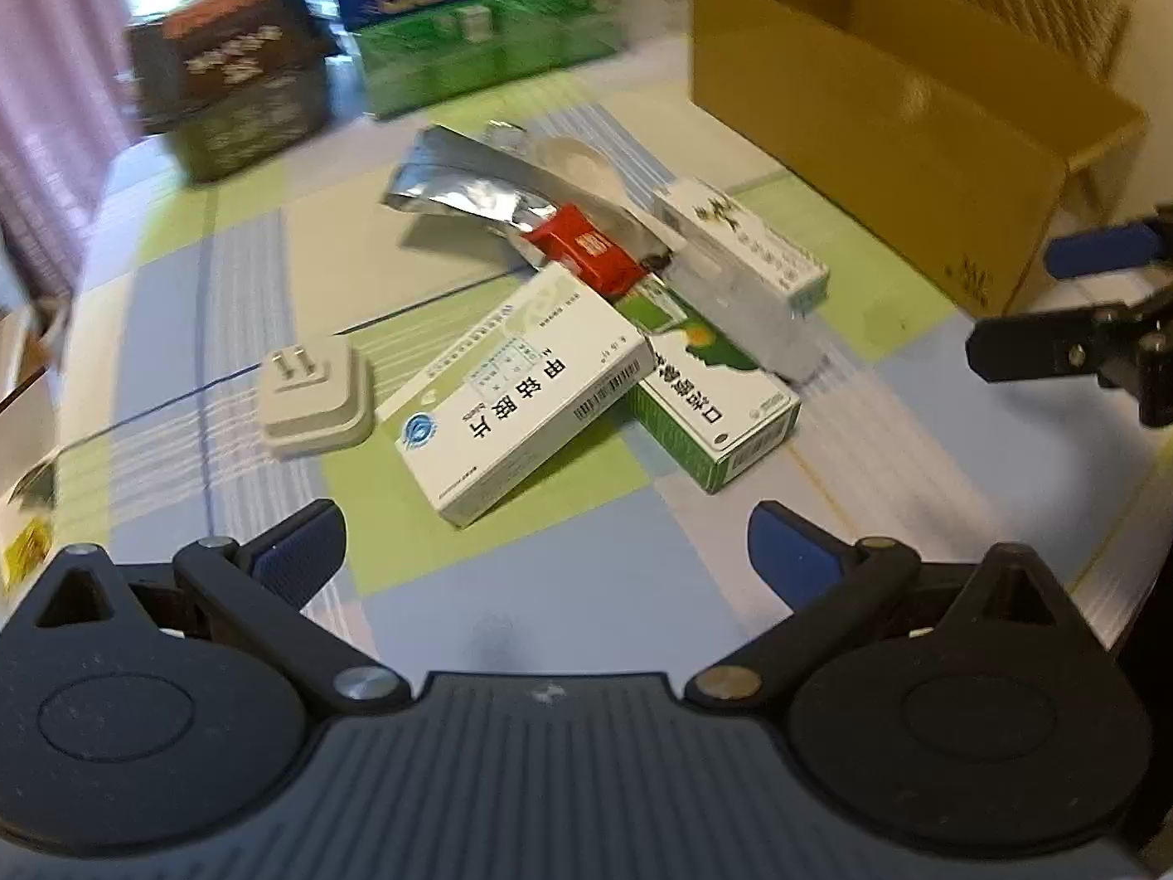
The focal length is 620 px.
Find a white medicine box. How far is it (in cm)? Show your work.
Position in the image: (520, 391)
Opposite edges: (412, 473), (612, 307)
Apparent span = √((612 − 412)² + (473 − 307)²) = 260 px
True span ≈ 12.2 cm
Distance from the camera = focal length × true span ÷ apparent span = 620 × 12.2 ÷ 260 = 29.1 cm
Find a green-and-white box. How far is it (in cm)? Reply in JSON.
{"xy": [714, 400], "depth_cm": 28.2}
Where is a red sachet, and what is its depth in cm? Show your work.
Position in the image: (582, 248)
Opposite edges: (546, 219), (629, 290)
Apparent span = √((629 − 546)² + (290 − 219)²) = 109 px
True span ≈ 6.3 cm
Distance from the camera = focal length × true span ÷ apparent span = 620 × 6.3 ÷ 109 = 35.8 cm
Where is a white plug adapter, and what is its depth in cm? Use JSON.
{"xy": [317, 396], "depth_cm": 31.3}
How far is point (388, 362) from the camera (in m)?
0.360
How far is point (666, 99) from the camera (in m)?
0.531
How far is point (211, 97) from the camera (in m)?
0.446
